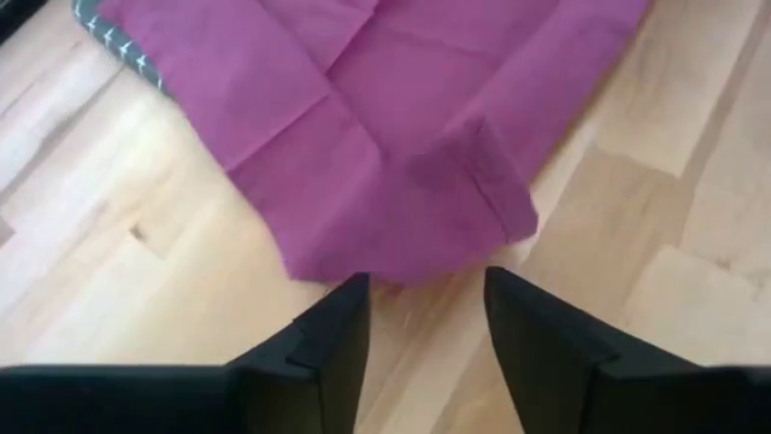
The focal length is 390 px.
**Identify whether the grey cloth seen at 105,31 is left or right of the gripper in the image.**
Left

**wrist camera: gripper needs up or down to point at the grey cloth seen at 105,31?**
Up

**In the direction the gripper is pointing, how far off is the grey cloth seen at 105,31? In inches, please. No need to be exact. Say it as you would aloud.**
Ten inches

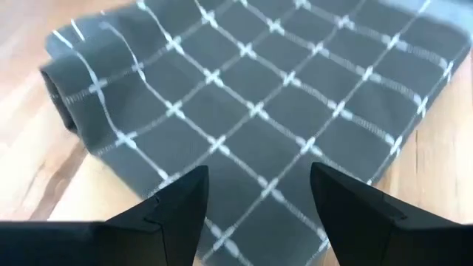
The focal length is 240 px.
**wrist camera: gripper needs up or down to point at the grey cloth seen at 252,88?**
Up

